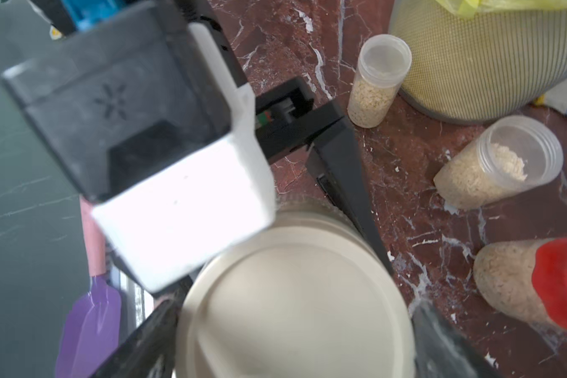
Distance of the beige lid from the gripper fingertips (cm)?
Answer: 0.7 centimetres
